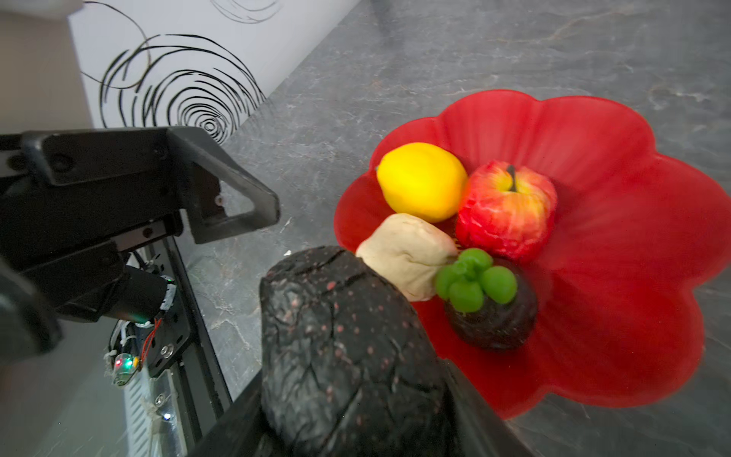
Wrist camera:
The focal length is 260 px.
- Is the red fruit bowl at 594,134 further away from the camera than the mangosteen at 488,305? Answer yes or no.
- Yes.
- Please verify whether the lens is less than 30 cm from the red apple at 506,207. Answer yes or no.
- Yes.
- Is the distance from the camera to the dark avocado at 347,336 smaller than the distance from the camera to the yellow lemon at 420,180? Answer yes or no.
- Yes.
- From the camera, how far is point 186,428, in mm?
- Approximately 270 mm.
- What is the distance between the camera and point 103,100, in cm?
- Approximately 47.1 cm.
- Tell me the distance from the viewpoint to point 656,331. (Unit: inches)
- Approximately 5.3 in.
